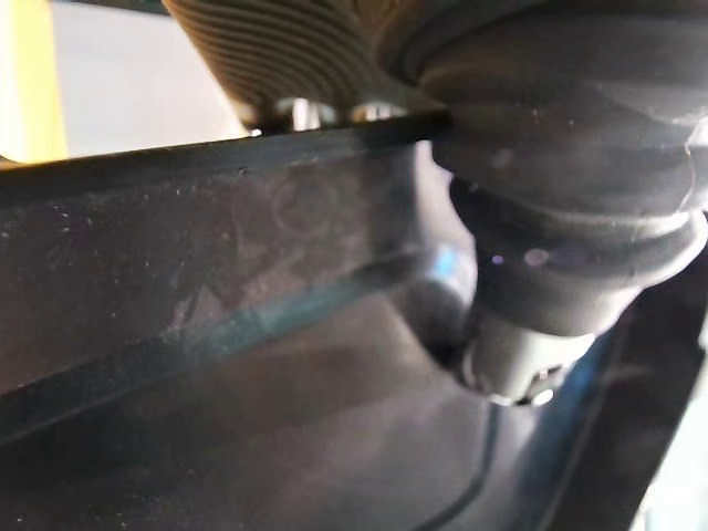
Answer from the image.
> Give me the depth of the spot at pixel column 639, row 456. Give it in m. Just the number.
0.146
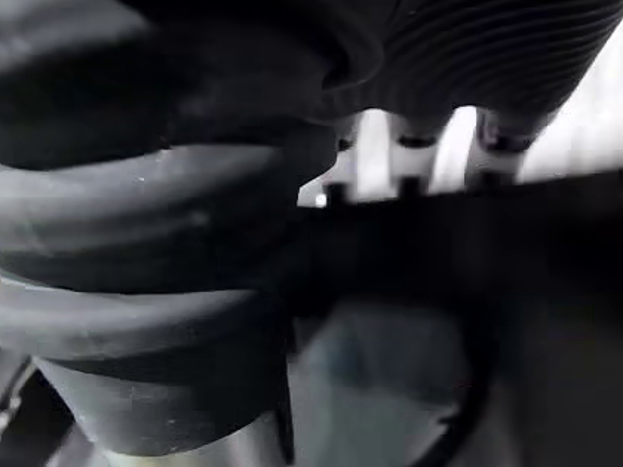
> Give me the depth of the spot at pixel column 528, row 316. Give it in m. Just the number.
0.094
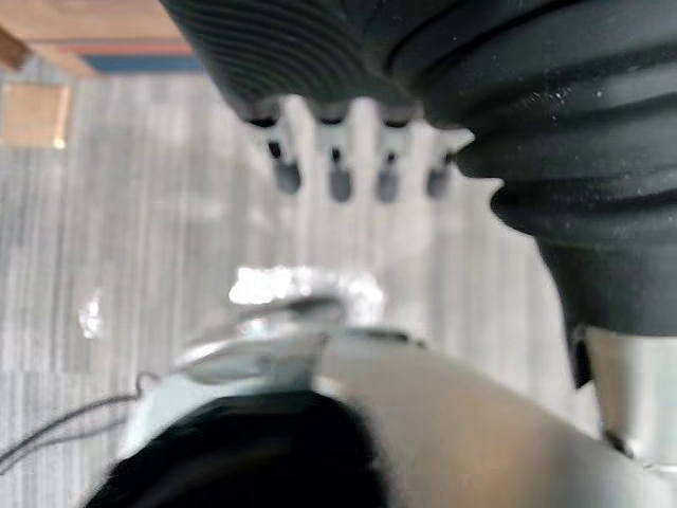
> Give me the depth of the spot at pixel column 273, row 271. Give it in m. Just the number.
0.560
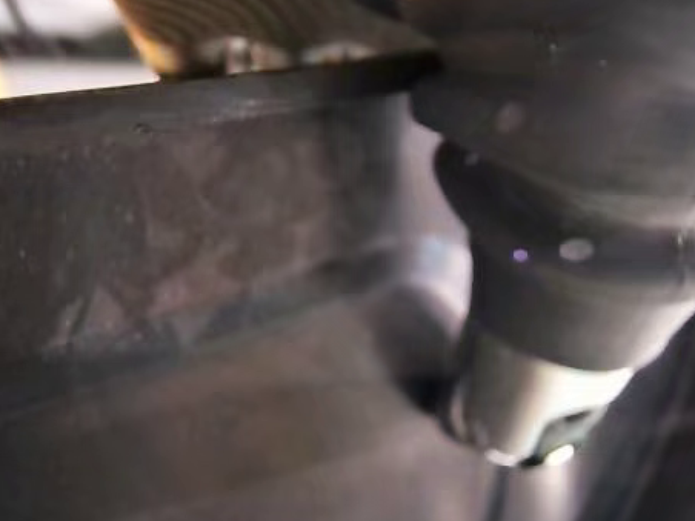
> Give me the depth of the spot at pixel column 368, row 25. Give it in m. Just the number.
0.079
